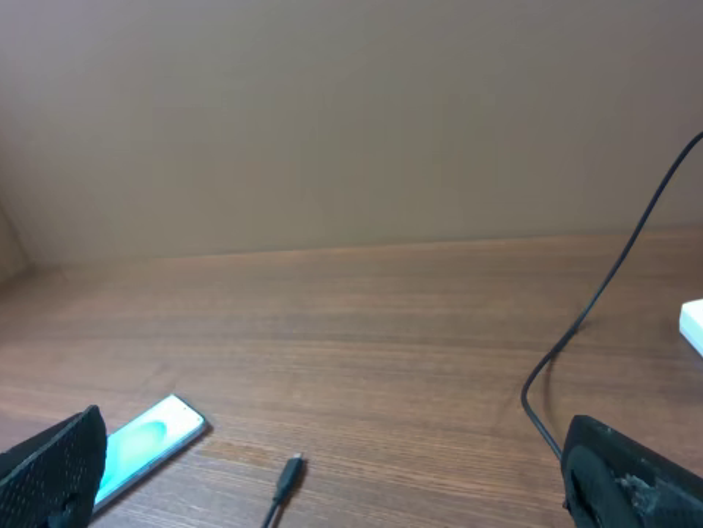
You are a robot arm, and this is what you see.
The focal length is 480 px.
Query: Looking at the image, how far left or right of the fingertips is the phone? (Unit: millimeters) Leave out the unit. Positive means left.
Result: +144
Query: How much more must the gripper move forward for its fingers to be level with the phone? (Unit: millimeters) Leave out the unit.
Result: 239
